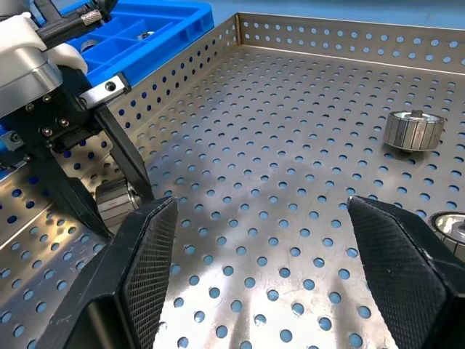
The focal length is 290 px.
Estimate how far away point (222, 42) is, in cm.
36.3
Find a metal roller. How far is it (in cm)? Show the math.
Position in the image: (415, 130)
Opposite edges: (406, 150), (419, 110)
Size in the image = √((419 − 406)² + (150 − 110)²) = 42 px
True size ≈ 3.1 cm
Distance = focal length × true size ÷ size in the image = 290 × 3.1 ÷ 42 = 21.4 cm
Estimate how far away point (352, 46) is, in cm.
32.5
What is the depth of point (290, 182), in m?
0.23
